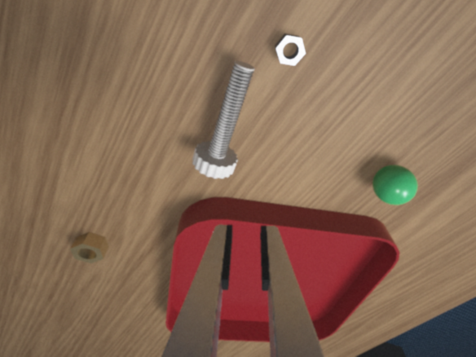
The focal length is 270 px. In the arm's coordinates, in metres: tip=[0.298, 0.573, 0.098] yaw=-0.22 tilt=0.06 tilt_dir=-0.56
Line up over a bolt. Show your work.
Bolt: at (232, 103)
Where the gripper would land: (240, 103)
Offset right in the picture ~ -0.007 m
Offset up in the picture ~ 0.012 m
Picture right, in the arm's axes = (cos(yaw), sin(yaw)) = (cos(-0.22), sin(-0.22)) = (0.976, -0.218)
Picture up, in the arm's axes = (-sin(yaw), cos(yaw)) = (0.218, 0.976)
Move = offset right * picture right + offset up * picture up = -0.007 * (0.976, -0.218) + 0.012 * (0.218, 0.976) = (-0.004, 0.013) m
New position = tip + move = (0.298, 0.573) + (-0.004, 0.013) = (0.294, 0.586) m
Distance to move = sqrt((-0.004)**2 + 0.013**2) = 0.014 m
Lined up already (within 0.02 m)? 0.014 < 0.02, so yes
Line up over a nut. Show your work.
Nut: at (296, 55)
Where the gripper would land: (240, 103)
Offset right in the picture ~ 0.042 m
Offset up in the picture ~ 0.042 m
Picture right, in the arm's axes = (cos(yaw), sin(yaw)) = (cos(-0.22), sin(-0.22)) = (0.976, -0.218)
Picture up, in the arm's axes = (-sin(yaw), cos(yaw)) = (0.218, 0.976)
Move = offset right * picture right + offset up * picture up = 0.042 * (0.976, -0.218) + 0.042 * (0.218, 0.976) = (0.050, 0.032) m
New position = tip + move = (0.298, 0.573) + (0.050, 0.032) = (0.348, 0.605) m
Distance to move = sqrt(0.050**2 + 0.032**2) = 0.059 m
Lined up already (within 0.02 m)? 0.059 >= 0.02, so no
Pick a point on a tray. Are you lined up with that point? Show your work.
Tray: at (312, 256)
Where the gripper would land: (240, 103)
Offset right in the picture ~ 0.095 m
Offset up in the picture ~ -0.215 m
Picture right, in the arm's axes = (cos(yaw), sin(yaw)) = (cos(-0.22), sin(-0.22)) = (0.976, -0.218)
Picture up, in the arm's axes = (-sin(yaw), cos(yaw)) = (0.218, 0.976)
Move = offset right * picture right + offset up * picture up = 0.095 * (0.976, -0.218) + (-0.215) * (0.218, 0.976) = (0.046, -0.231) m
New position = tip + move = (0.298, 0.573) + (0.046, -0.231) = (0.344, 0.342) m
Distance to move = sqrt(0.046**2 + (-0.231)**2) = 0.236 m
Lined up (within 0.02 m)? 0.236 >= 0.02, so no
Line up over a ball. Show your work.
Ball: at (394, 184)
Where the gripper would land: (240, 103)
Offset right in the picture ~ 0.143 m
Offset up in the picture ~ -0.066 m
Picture right, in the arm's axes = (cos(yaw), sin(yaw)) = (cos(-0.22), sin(-0.22)) = (0.976, -0.218)
Picture up, in the arm's axes = (-sin(yaw), cos(yaw)) = (0.218, 0.976)
Move = offset right * picture right + offset up * picture up = 0.143 * (0.976, -0.218) + (-0.066) * (0.218, 0.976) = (0.125, -0.096) m
New position = tip + move = (0.298, 0.573) + (0.125, -0.096) = (0.423, 0.477) m
Distance to move = sqrt(0.125**2 + (-0.096)**2) = 0.158 m
Lined up already (within 0.02 m)? 0.158 >= 0.02, so no
